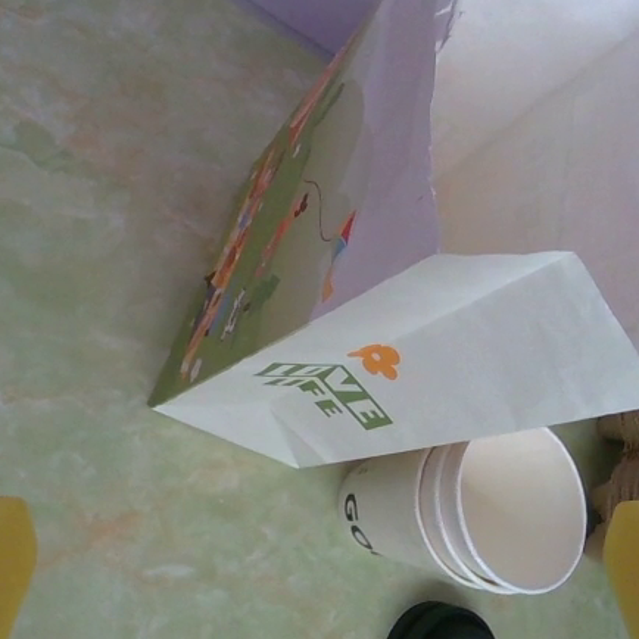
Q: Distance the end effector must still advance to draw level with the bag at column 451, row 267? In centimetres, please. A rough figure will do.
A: Still 7 cm.
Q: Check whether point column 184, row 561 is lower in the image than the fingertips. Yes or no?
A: Yes.
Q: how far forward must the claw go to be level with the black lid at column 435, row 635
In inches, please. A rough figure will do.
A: About 6 in.
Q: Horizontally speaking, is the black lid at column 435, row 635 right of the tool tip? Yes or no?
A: Yes
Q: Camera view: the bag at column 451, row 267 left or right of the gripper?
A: Right, as far as I can tell.
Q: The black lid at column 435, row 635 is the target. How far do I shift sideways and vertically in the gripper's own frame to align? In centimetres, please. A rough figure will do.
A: It's 7 cm right and 29 cm down.
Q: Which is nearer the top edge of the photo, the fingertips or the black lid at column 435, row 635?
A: The fingertips are nearer the top of the photo than the black lid at column 435, row 635.
